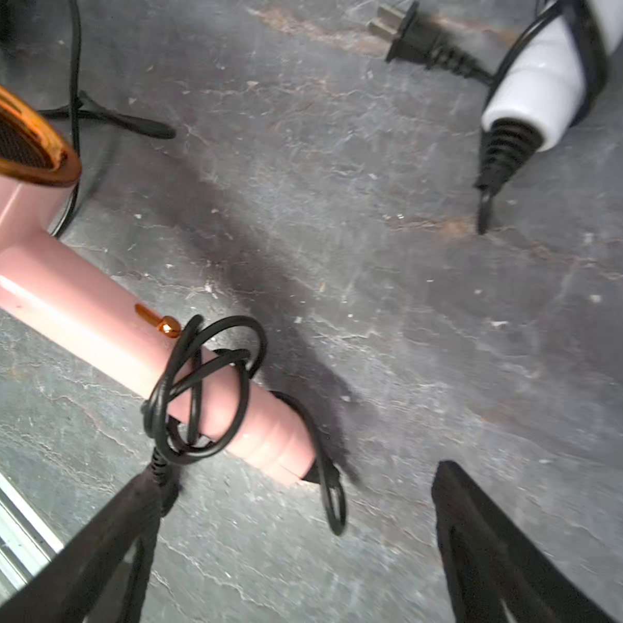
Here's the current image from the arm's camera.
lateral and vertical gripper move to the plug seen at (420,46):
Right 2.7 inches, then up 4.7 inches
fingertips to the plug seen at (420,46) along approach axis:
6.3 inches
